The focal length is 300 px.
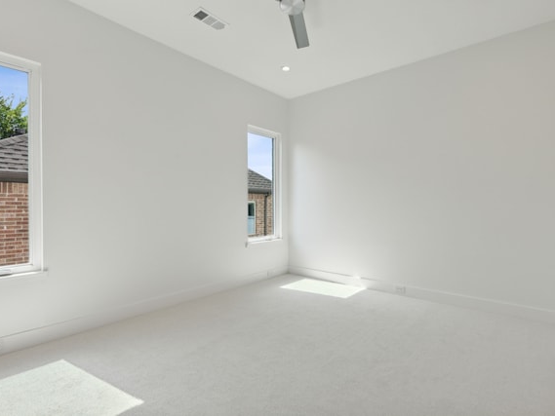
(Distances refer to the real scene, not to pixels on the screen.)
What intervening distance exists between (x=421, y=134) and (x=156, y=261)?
3.40m

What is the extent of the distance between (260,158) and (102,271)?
263 cm

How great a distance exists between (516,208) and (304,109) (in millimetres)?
3121

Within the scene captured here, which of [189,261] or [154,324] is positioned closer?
[154,324]

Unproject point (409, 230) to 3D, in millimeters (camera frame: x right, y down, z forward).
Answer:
(1648, 279, 3721)

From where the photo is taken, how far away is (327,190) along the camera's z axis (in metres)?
4.53

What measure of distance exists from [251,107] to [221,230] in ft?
5.95

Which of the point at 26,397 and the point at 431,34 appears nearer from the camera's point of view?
the point at 26,397

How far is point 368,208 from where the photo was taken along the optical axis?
410 cm

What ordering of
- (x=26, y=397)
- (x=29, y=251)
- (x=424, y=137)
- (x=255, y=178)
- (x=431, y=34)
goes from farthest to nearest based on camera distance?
(x=255, y=178)
(x=424, y=137)
(x=431, y=34)
(x=29, y=251)
(x=26, y=397)

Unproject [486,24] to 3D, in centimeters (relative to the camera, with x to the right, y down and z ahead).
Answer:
(203, -178, 286)

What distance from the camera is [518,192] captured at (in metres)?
2.96

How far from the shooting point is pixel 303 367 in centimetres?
211

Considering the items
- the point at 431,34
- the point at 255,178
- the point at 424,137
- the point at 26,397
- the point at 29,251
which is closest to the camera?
the point at 26,397

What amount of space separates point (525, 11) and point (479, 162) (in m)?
1.40

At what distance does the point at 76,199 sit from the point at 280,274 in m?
3.03

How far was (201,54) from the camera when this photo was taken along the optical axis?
11.7 feet

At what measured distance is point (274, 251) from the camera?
4780 mm

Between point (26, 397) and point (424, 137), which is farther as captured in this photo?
point (424, 137)

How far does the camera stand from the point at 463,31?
2.98 metres

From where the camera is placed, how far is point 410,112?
3708mm

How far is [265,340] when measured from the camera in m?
2.55

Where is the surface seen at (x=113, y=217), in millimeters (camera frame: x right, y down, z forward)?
(-1564, 92, 2981)
